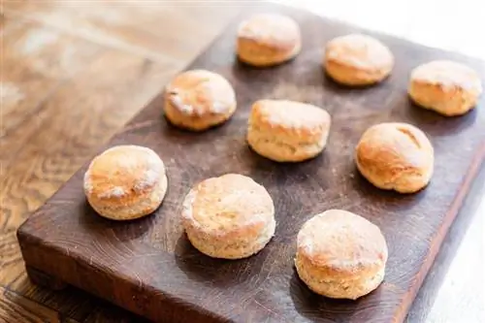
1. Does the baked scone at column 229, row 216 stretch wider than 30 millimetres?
yes
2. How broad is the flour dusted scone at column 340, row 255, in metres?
0.063 metres
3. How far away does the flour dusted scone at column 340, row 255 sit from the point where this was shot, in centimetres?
78.2 centimetres
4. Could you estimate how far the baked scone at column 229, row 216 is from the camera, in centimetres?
81.1 centimetres
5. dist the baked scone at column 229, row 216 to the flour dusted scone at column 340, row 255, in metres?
0.083 metres
